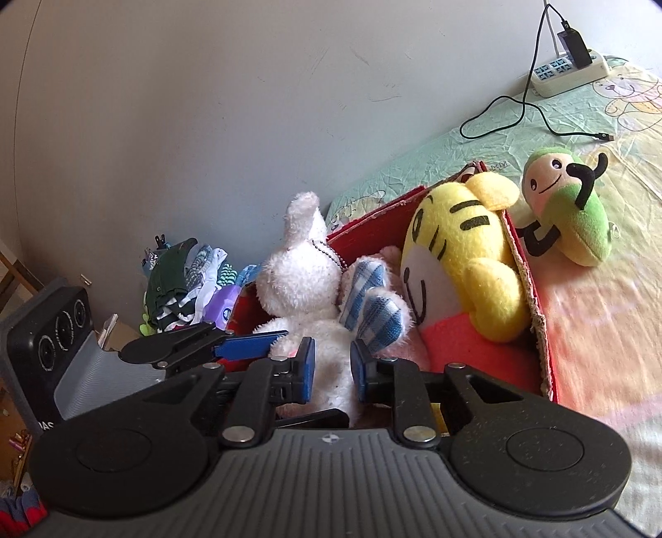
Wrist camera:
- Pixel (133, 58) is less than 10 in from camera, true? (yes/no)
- no
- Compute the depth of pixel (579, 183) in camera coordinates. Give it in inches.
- 7.6 in.
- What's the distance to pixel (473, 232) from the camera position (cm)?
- About 14.6 cm.
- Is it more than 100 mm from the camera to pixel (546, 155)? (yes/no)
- yes
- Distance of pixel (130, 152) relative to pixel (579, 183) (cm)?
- It's about 101.5 cm.
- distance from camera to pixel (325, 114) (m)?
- 0.599 m, roughly.
